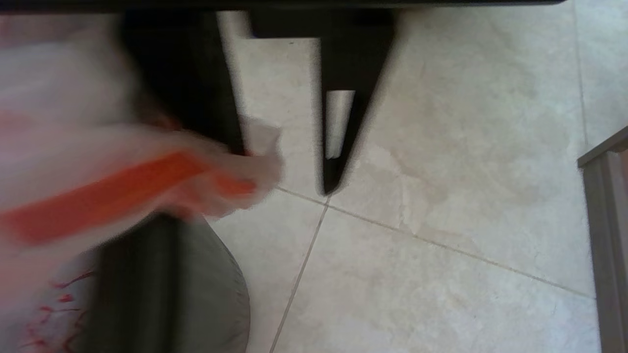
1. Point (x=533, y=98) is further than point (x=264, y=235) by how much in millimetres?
Approx. 127 millimetres.
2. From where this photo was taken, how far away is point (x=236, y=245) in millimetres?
Approx. 351 millimetres.
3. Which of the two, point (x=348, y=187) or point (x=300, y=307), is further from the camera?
Point (x=348, y=187).
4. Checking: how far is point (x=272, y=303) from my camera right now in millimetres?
Approx. 323 millimetres.
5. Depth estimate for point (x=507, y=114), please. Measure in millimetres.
Approx. 466 millimetres.
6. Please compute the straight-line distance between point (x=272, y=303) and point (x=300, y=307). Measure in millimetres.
Approx. 30 millimetres.
